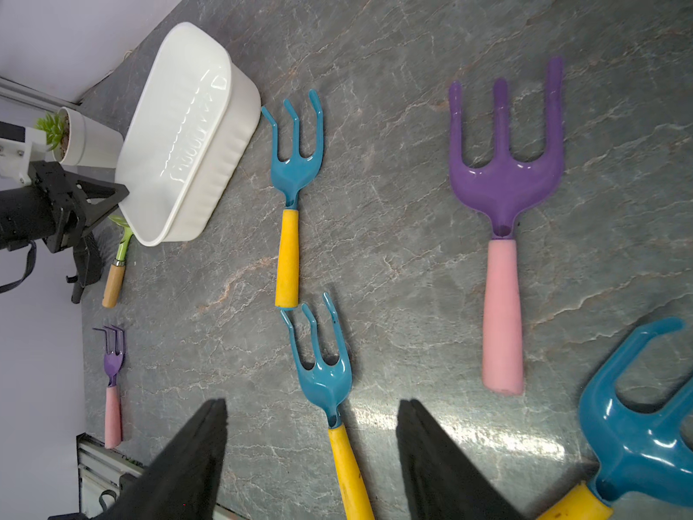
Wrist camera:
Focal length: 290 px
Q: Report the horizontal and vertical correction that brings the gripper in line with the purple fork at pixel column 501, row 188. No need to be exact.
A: I'd say 141 mm right and 31 mm up.
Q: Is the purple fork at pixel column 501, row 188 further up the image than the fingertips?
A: Yes.
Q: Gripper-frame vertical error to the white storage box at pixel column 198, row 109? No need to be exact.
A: It's 73 mm up.
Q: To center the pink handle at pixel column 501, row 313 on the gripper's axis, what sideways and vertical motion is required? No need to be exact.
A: The gripper should go 136 mm right and 40 mm down.
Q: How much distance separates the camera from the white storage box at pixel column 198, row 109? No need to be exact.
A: Depth: 423 mm.
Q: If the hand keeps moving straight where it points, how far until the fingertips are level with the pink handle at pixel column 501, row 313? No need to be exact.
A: 106 mm along the approach axis.
